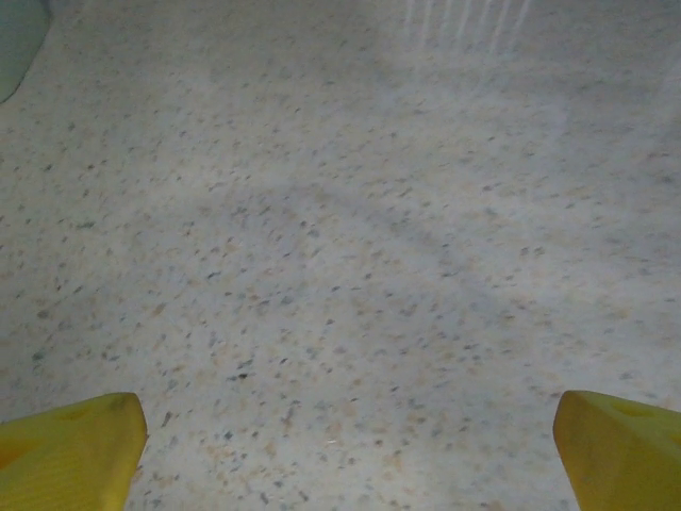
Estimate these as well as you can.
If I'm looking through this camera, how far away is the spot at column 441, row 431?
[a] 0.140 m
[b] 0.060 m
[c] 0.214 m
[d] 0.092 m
a
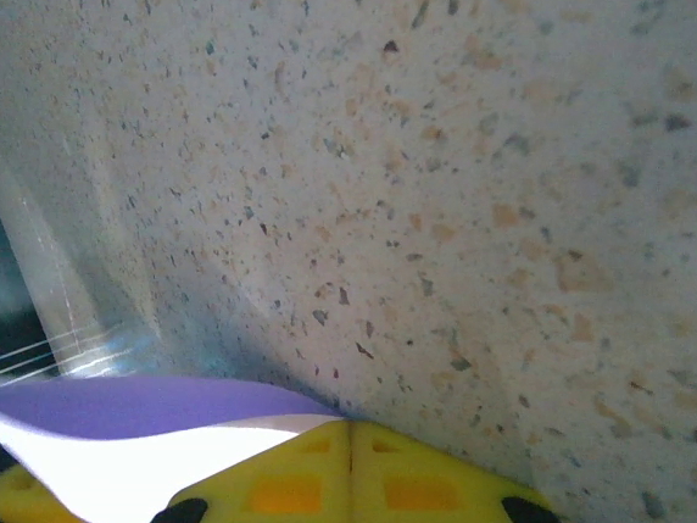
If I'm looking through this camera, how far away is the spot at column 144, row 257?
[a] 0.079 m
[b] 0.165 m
b
